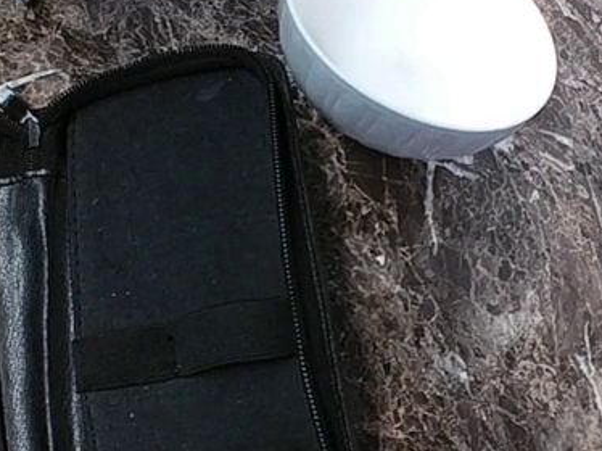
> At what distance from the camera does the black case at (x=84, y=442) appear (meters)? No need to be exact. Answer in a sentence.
Seen from the camera, the black case at (x=84, y=442) lies at a depth of 0.17 meters.
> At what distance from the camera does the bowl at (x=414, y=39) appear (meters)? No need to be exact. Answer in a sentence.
Seen from the camera, the bowl at (x=414, y=39) lies at a depth of 0.25 meters.
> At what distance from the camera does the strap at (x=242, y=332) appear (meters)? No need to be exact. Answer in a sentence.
Seen from the camera, the strap at (x=242, y=332) lies at a depth of 0.17 meters.
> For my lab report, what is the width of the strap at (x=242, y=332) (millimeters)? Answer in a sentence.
The width of the strap at (x=242, y=332) is 18 millimeters.
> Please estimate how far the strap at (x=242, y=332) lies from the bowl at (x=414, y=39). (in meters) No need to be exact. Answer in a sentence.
Going straight from the strap at (x=242, y=332) to the bowl at (x=414, y=39) covers 0.16 meters.
